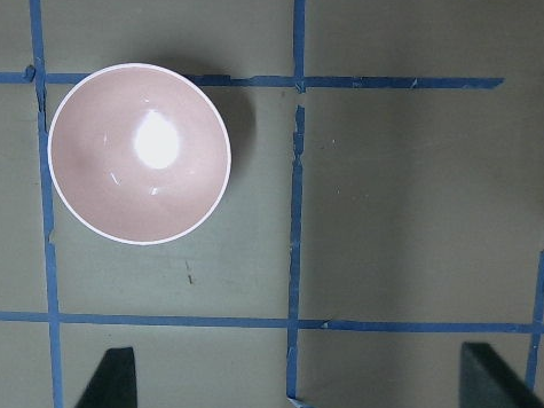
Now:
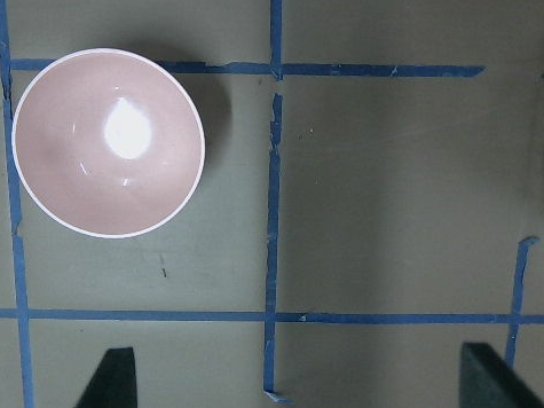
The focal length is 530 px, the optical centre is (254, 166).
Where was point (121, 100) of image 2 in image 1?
[151, 112]
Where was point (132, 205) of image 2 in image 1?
[160, 213]
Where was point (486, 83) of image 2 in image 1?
[505, 94]
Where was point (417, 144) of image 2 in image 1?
[437, 155]
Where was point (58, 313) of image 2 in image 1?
[88, 318]
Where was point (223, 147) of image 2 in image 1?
[248, 157]
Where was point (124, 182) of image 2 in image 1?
[152, 191]
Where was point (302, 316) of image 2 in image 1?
[325, 324]
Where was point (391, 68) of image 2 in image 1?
[411, 80]
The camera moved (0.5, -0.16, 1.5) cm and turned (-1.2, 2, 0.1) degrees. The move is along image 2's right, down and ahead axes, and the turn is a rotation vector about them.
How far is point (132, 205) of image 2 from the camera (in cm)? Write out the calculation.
In image 1: (160, 213)
Lens distortion: small
Without the rotation = (160, 213) rotated by (1.2, -2, -0.1) degrees = (141, 202)
Shift in x = 141 − 132 = 9 px, too small to triangulate
Depth by eye ≈ 46.0 cm
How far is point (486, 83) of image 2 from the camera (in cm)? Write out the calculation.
In image 1: (505, 94)
Lens distortion: small
Without the rotation = (505, 94) rotated by (1.2, -2, -0.1) degrees = (483, 83)
Shift in x = 483 − 486 = -3 px, too small to triangulate
Depth by eye ≈ 47.3 cm
